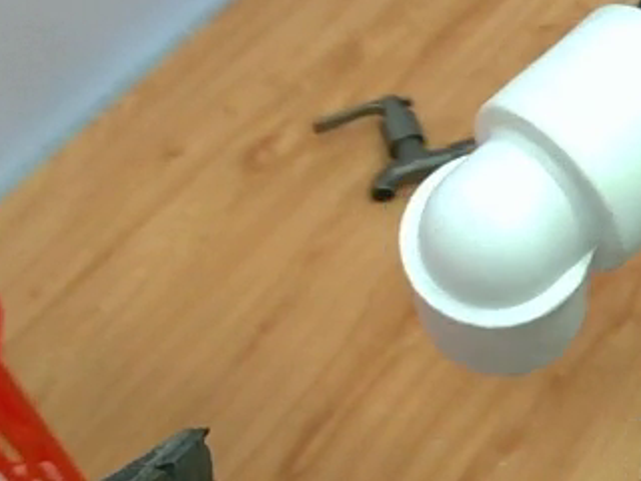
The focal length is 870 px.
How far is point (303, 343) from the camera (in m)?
0.561
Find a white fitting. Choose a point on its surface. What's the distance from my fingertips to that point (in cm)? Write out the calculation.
Where the fingertips would meet: at (426, 450), depth ≈ 14.9 cm
White fitting: at (603, 151), depth ≈ 13.8 cm
Ahead = object depth - fingertip depth = 13.8 - 14.9 = -1.1 cm
Right of the fingertips ≈ 2.8 cm
Down from the fingertips ≈ -4.9 cm
Distance = sqrt(ahead^2 + right^2 + down^2) = sqrt((-1.1)^2 + 2.8^2 + (-4.9)^2) = 5.7 cm
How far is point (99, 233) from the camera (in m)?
0.636
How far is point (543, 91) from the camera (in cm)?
14.3
